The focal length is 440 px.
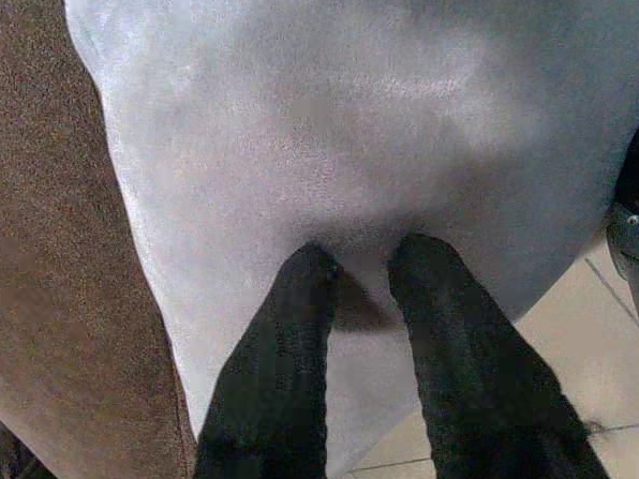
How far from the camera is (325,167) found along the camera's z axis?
91 millimetres

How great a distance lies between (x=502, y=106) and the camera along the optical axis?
0.084 m

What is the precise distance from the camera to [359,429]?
0.138 m

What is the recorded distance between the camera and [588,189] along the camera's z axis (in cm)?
10.4

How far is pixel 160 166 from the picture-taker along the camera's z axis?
0.110 meters

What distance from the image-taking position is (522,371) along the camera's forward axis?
6.1 cm

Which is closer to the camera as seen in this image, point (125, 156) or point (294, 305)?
point (294, 305)

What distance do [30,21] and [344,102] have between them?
0.101 m

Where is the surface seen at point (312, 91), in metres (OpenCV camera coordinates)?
(-0.001, -0.028, 0.083)

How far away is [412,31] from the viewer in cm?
7.8

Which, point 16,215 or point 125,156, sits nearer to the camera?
point 125,156

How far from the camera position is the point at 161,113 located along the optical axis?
0.102 metres

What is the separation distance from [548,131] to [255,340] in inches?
2.85

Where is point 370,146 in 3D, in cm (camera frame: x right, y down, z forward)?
(1.0, -1.9, 8.9)

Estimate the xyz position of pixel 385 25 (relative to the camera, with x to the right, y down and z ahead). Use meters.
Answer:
(0.012, -0.039, 0.078)

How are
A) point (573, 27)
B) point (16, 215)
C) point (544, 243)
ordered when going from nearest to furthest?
point (573, 27), point (544, 243), point (16, 215)

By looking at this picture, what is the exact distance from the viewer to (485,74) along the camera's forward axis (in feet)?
0.269

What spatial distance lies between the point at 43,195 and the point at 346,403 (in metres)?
0.120

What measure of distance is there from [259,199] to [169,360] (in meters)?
0.122

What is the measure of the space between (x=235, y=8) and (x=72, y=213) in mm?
104

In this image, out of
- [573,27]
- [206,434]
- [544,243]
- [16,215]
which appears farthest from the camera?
[16,215]

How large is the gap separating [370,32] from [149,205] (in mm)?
77

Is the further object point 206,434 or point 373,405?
point 373,405
